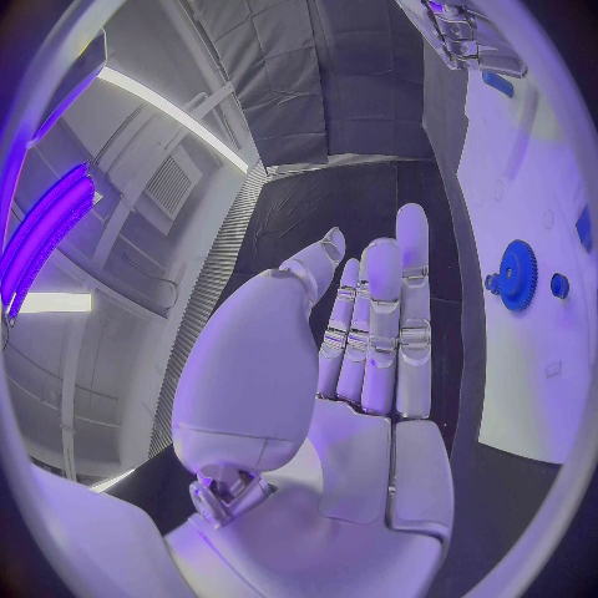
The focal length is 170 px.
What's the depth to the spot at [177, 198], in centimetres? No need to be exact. roughly 131 cm
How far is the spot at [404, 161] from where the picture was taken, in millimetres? roughly 923 mm
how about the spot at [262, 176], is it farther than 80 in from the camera no
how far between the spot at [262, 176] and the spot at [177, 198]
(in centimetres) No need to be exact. roughly 90 cm
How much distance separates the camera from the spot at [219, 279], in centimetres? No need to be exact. roughly 110 cm
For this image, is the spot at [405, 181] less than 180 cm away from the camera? yes
